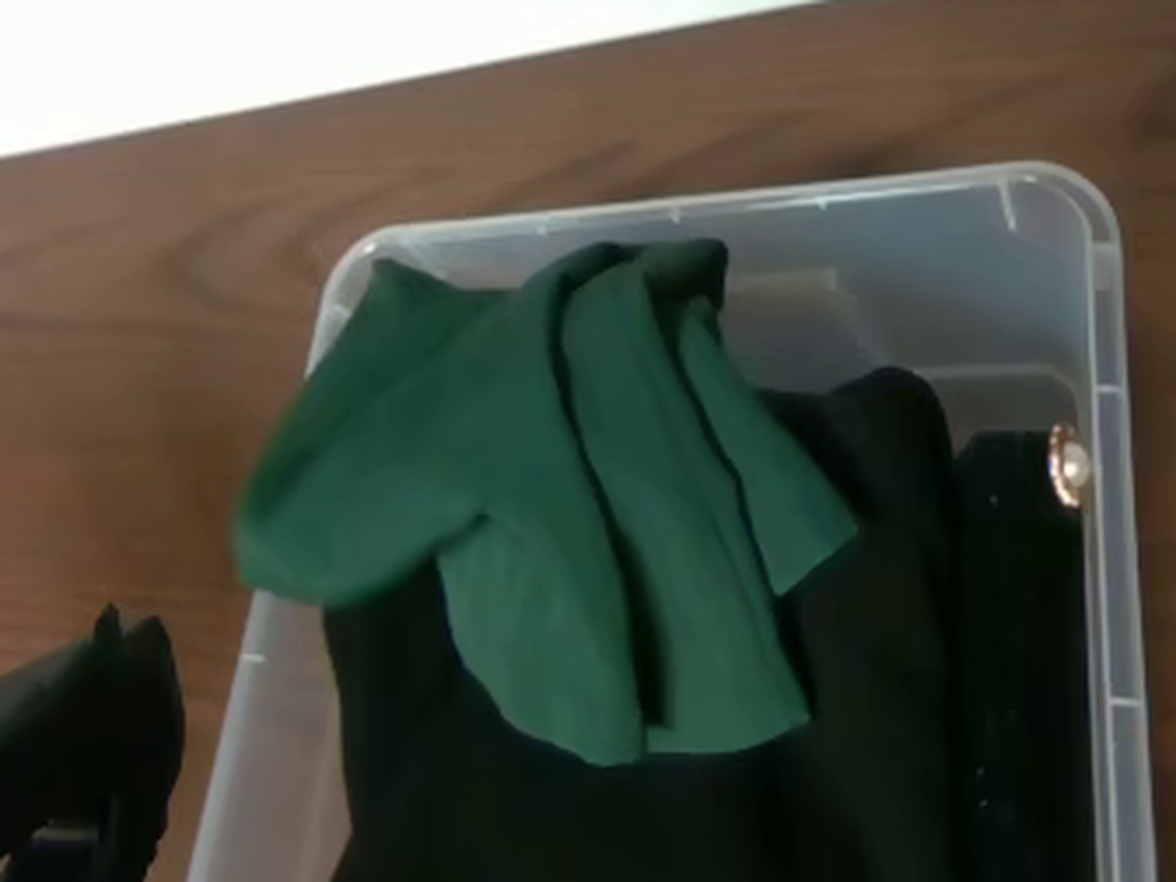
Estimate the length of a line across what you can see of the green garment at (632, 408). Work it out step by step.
Real span ~ 14.7 cm
Endpoints: (484, 682), (721, 245)
Span in the image = sqrt((721 - 484)**2 + (682 - 245)**2) = 497 px
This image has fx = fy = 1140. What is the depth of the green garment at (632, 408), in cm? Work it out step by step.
Distance = focal length * real span / span in the image = 1140 * 14.7 / 497 = 33.7 cm
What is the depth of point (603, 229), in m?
0.405
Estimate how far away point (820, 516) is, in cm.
30.2
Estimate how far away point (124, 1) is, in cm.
59.1
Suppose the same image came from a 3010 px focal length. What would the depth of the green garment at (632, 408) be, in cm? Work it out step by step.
Distance = focal length * real span / span in the image = 3010 * 14.7 / 497 = 89.0 cm
